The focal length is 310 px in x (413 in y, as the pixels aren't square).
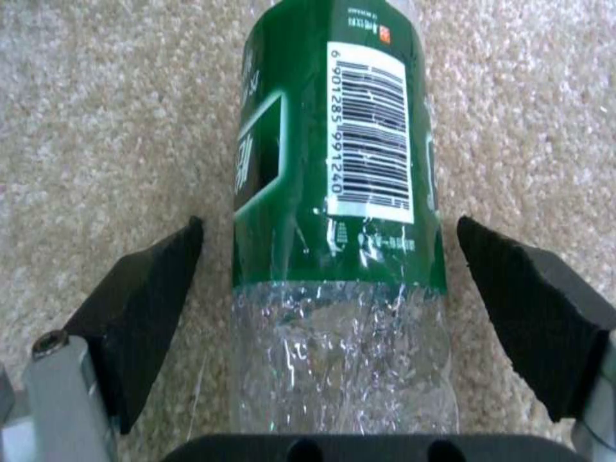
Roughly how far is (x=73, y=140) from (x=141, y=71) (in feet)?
0.14

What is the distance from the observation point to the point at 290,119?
9.3cm

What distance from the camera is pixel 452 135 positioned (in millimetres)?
168

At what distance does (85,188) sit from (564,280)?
0.19 m

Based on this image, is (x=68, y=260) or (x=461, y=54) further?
(x=461, y=54)

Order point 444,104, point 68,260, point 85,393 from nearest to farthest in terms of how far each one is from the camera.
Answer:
point 85,393
point 68,260
point 444,104

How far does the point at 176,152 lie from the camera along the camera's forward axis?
0.503 ft

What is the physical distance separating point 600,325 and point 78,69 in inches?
8.81

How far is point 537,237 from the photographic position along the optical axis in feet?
0.51

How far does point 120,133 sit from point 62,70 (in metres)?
0.04

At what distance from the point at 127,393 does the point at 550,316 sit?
0.11m

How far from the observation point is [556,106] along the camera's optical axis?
0.588 ft

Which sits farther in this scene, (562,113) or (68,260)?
(562,113)

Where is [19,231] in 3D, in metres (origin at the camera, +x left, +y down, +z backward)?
(0.133, 0.001, -0.142)

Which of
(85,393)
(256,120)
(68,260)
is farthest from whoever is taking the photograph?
(68,260)

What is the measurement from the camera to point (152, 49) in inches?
6.58

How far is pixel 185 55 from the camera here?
0.549 feet

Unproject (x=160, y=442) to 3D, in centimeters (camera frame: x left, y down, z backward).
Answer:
(6.0, 6.4, -12.4)

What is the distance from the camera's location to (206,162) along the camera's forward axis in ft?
0.50

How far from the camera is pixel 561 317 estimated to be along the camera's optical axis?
0.08m

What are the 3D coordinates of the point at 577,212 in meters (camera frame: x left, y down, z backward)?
(-0.141, -0.007, -0.162)

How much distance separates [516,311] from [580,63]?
168 mm
